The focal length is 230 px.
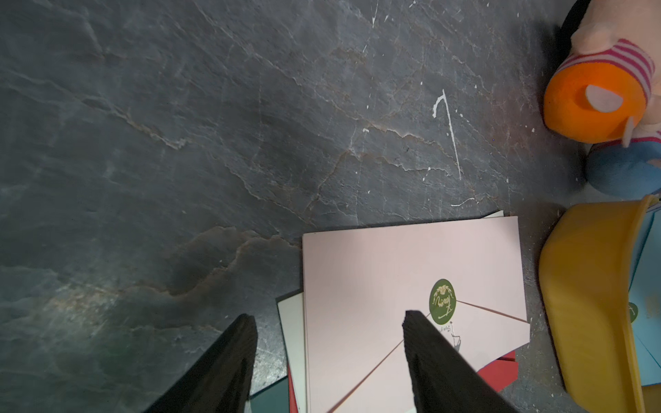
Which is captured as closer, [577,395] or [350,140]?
[350,140]

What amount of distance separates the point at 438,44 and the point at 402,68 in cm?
4.8

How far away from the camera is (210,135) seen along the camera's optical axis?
108 millimetres

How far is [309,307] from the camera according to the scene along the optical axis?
5.08 inches

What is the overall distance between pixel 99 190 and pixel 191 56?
0.065 m

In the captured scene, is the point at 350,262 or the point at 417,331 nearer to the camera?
the point at 417,331

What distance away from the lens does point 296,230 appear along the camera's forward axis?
0.127m

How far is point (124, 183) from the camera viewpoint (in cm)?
9.3

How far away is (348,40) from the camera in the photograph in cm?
14.4

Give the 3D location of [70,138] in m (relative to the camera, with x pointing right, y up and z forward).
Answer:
(-0.096, 0.020, 0.086)

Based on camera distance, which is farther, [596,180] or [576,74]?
[596,180]

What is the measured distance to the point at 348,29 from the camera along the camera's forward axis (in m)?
0.144

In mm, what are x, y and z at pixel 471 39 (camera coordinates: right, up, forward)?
(127, 132, 206)

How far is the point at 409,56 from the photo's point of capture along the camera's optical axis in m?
0.169

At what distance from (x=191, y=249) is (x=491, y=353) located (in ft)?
0.861

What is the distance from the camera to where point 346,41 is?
14.3cm

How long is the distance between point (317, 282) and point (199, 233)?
0.216 ft

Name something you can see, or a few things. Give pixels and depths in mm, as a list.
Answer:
- pink envelope (393,272): 158 mm
- mustard storage box (586,293): 215 mm
